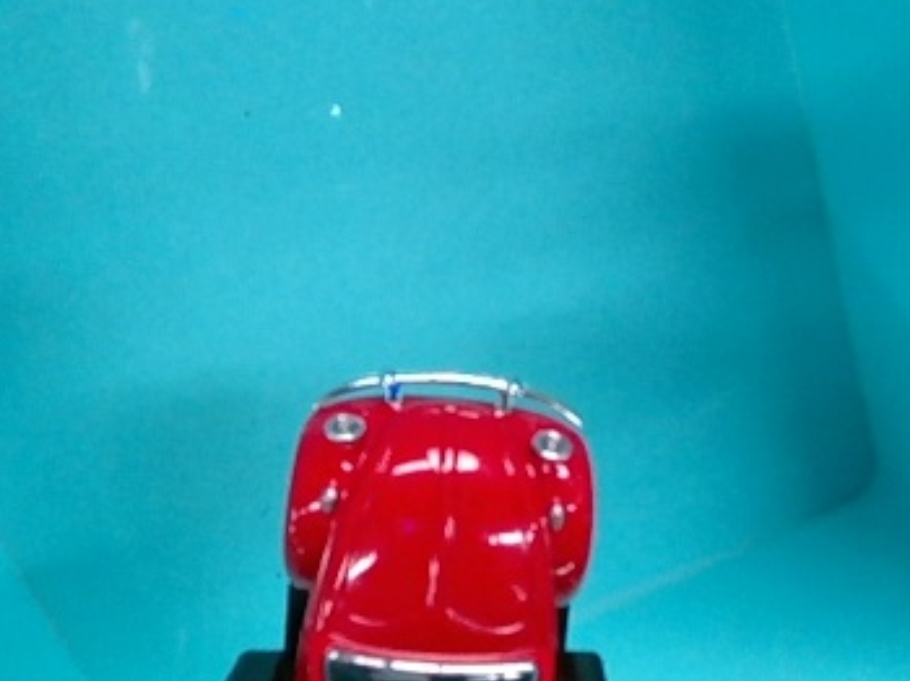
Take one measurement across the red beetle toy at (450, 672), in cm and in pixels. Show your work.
Real span ≈ 3.4 cm
Edges: (294, 663), (551, 679)
Span in pixels = √((551 - 294)² + (679 - 663)²) = 257 px
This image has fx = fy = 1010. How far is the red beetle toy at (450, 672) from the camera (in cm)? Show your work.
Distance from the camera = focal length · real span / span in pixels = 1010 · 3.4 / 257 = 13.4 cm
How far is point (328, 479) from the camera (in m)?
0.148
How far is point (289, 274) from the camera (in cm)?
21.6
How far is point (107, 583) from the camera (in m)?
0.232
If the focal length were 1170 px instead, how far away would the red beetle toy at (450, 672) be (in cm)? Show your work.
Distance from the camera = focal length · real span / span in pixels = 1170 · 3.4 / 257 = 15.5 cm
